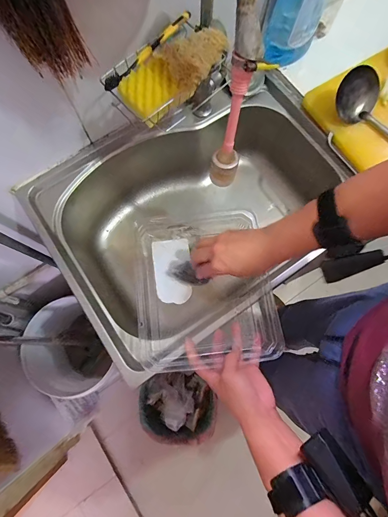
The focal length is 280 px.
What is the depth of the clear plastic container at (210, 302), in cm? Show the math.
Endpoints: (209, 215), (209, 361)
Real size ≈ 24.7 cm
Apparent size = 361 - 215 = 146 px
Distance from the camera = focal length × real size / apparent size = 280 × 24.7 / 146 = 47.4 cm
